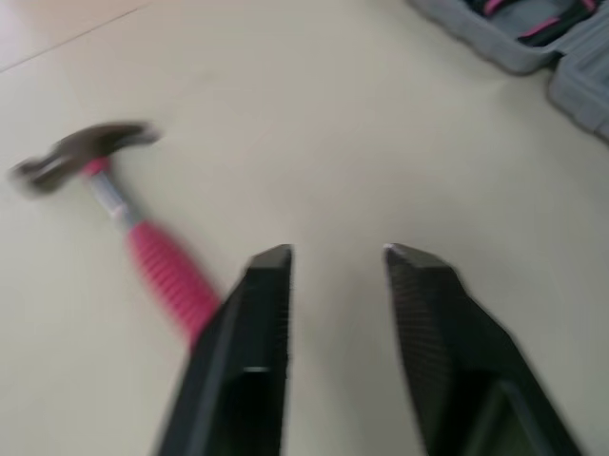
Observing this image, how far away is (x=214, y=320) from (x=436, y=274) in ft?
0.149

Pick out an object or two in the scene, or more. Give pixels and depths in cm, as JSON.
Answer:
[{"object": "hammer", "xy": [157, 272], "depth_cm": 16.7}]

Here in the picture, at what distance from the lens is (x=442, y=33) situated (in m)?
0.253

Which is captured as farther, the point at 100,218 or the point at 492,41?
the point at 492,41

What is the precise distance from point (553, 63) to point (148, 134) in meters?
0.260

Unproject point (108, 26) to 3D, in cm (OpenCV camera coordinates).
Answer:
(-14.4, -14.9, 27.3)

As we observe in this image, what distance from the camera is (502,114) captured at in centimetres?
22.2

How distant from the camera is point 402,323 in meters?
0.086

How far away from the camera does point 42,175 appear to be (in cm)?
19.4

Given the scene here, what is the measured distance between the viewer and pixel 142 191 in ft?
0.670

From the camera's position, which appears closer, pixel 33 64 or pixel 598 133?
pixel 598 133

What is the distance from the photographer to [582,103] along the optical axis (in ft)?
0.672

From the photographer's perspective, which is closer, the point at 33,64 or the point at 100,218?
the point at 100,218

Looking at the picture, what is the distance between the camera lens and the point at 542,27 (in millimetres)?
231

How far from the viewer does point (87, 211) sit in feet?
0.643

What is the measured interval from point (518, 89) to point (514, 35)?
0.136 ft

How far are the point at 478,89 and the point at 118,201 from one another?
8.74 inches

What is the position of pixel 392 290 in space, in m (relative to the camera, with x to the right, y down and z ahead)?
(0.022, 0.016, 0.092)
